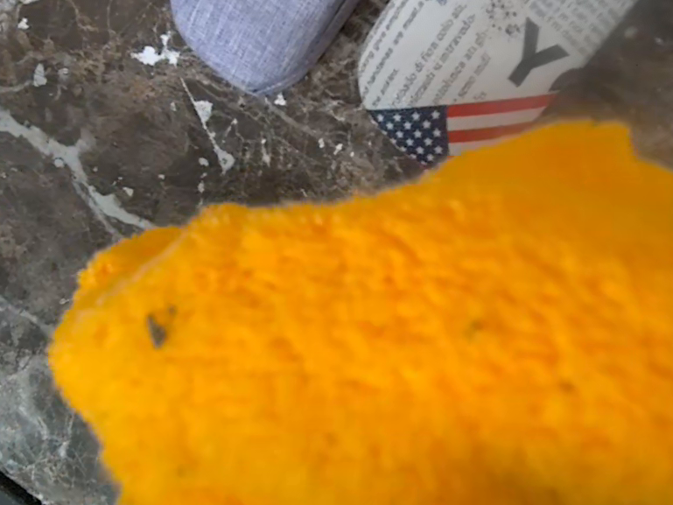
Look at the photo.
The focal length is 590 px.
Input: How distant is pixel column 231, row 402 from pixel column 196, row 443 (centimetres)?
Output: 0.6 centimetres
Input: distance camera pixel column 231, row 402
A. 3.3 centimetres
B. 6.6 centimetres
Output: B
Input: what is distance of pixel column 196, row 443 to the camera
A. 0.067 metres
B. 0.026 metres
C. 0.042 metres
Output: A
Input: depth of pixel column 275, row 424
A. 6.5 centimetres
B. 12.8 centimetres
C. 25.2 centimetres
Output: A
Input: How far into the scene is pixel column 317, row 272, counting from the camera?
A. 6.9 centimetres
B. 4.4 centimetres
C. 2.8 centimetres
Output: A
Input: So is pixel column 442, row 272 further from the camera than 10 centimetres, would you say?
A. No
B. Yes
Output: A
